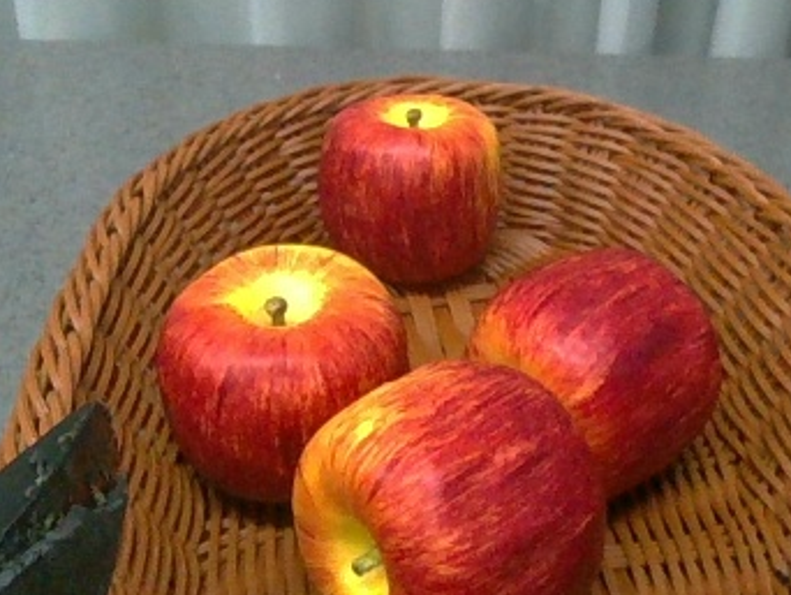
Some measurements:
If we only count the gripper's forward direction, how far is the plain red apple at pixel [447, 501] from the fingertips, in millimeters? Looks like 60 mm.
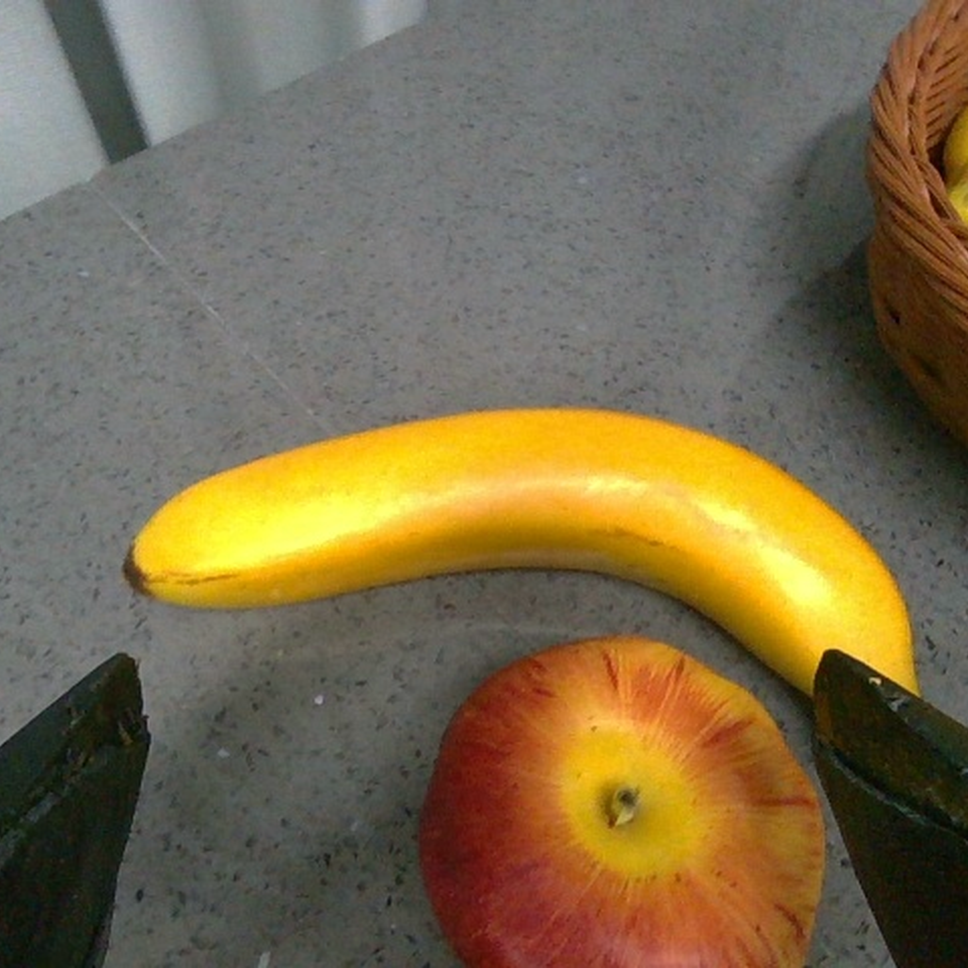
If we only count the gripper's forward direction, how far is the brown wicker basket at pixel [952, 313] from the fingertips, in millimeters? Looks like 110 mm.
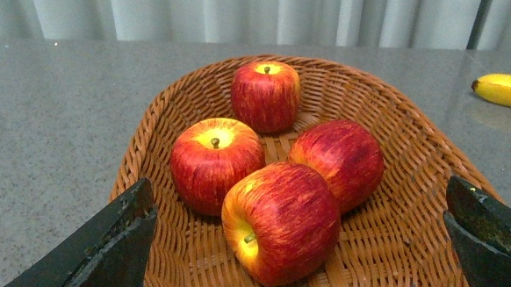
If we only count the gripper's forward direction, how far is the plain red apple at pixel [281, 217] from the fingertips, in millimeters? Looks like 59 mm.
